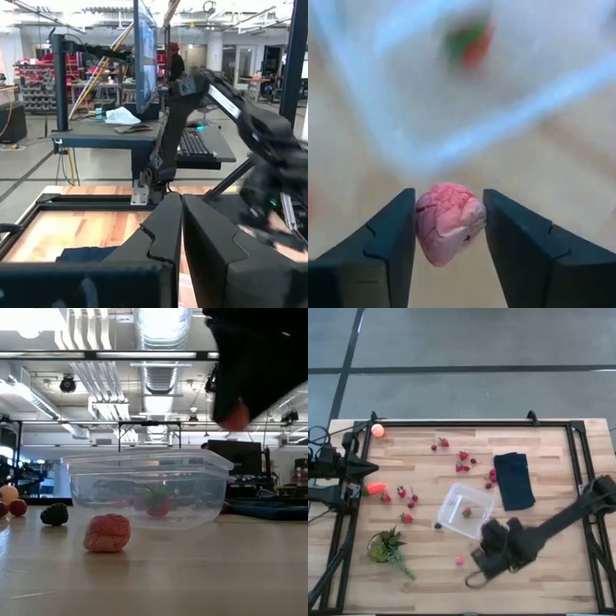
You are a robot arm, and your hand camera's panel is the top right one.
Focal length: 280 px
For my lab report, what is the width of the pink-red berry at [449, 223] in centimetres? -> 2.5 cm.
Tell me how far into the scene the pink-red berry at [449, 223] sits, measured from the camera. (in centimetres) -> 9.1 cm.
